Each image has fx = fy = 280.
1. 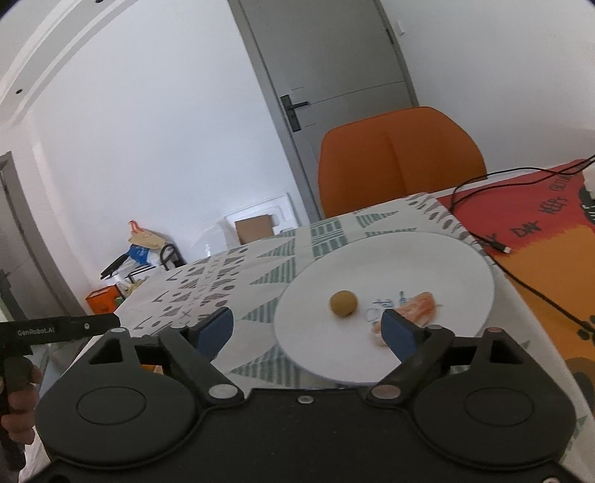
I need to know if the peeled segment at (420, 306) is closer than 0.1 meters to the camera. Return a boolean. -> False
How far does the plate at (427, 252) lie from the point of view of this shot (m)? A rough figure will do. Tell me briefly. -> About 0.3 meters.
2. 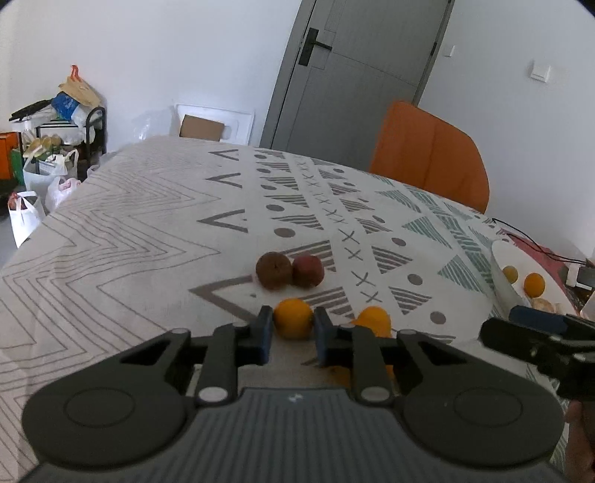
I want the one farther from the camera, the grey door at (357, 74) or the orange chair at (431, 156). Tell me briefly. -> The grey door.
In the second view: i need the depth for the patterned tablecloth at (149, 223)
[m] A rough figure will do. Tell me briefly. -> 0.2 meters, roughly.
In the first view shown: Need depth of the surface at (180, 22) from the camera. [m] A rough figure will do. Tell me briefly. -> Depth: 1.2 meters.
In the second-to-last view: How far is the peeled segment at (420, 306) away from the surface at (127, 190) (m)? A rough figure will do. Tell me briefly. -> 2.1 meters
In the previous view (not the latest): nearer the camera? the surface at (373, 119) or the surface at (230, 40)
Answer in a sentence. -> It's the surface at (373, 119).
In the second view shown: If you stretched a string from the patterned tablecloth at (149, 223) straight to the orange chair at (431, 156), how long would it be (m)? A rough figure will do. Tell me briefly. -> approx 0.8 meters
